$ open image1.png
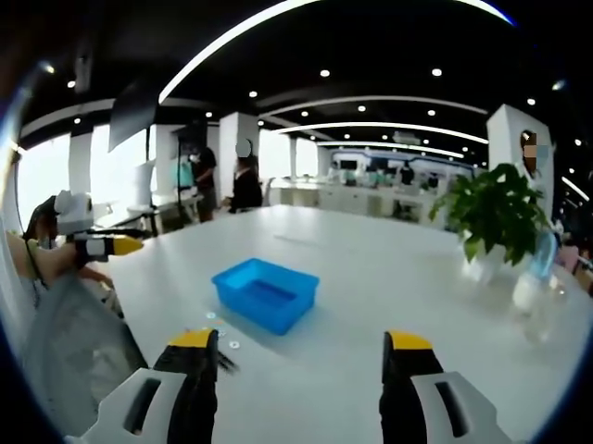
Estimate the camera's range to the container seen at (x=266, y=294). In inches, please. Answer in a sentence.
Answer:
The container seen at (x=266, y=294) appears at a camera distance of 15.1 inches.
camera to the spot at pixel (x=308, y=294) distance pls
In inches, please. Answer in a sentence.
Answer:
The spot at pixel (x=308, y=294) has a depth from the camera of 12.5 inches.
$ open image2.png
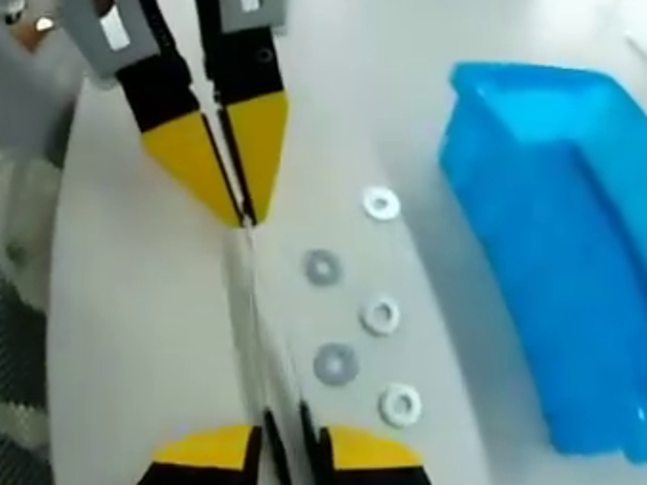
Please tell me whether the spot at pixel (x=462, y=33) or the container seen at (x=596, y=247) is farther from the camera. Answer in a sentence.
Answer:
Depth comparison of the spot at pixel (x=462, y=33) and the container seen at (x=596, y=247): the farther is the spot at pixel (x=462, y=33).
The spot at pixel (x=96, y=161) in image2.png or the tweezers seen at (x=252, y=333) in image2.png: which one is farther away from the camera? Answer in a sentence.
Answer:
Between the spot at pixel (x=96, y=161) in image2.png and the tweezers seen at (x=252, y=333) in image2.png, the one lying at greater depth is the spot at pixel (x=96, y=161) in image2.png.
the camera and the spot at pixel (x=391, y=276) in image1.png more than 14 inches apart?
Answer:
yes
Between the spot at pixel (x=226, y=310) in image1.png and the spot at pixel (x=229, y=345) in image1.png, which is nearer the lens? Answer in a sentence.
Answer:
Of the spot at pixel (x=226, y=310) in image1.png and the spot at pixel (x=229, y=345) in image1.png, the one nearer the lens is the spot at pixel (x=229, y=345) in image1.png.
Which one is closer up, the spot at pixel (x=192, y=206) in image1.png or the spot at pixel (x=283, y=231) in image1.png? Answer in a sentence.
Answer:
Between the spot at pixel (x=192, y=206) in image1.png and the spot at pixel (x=283, y=231) in image1.png, the lens is nearest to the spot at pixel (x=283, y=231) in image1.png.
